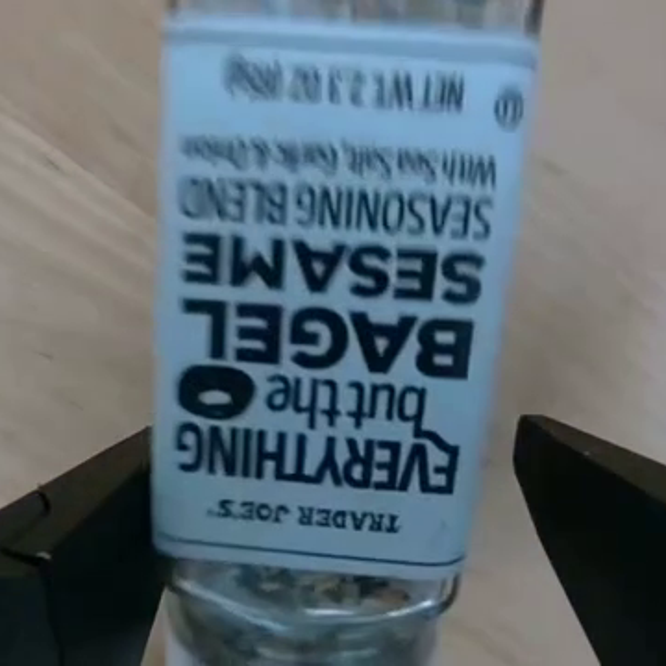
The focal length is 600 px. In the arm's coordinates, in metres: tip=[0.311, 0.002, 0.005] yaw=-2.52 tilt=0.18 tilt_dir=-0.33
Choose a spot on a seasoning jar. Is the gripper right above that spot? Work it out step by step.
Seasoning jar: at (259, 613)
Spot straight below the gripper: (350, 439)
Gap right in the picture: about -0.012 m
Gap up in the picture: about -0.013 m
Picture right, in the arm's axes = (cos(yaw), sin(yaw)) = (cos(-2.52), sin(-2.52)) = (-0.813, -0.582)
Picture up, in the arm's axes = (-sin(yaw), cos(yaw)) = (0.582, -0.813)
Move = gap right * picture right + gap up * picture up = -0.012 * (-0.813, -0.582) + (-0.013) * (0.582, -0.813) = (0.002, 0.018) m
Goal = tip + move = (0.311, 0.002) + (0.002, 0.018) = (0.313, 0.020) m
Length of the move = sqrt(0.002^2 + 0.018^2) = 0.018 m
Lined up (within 0.02 m)? 0.018 < 0.02, so yes
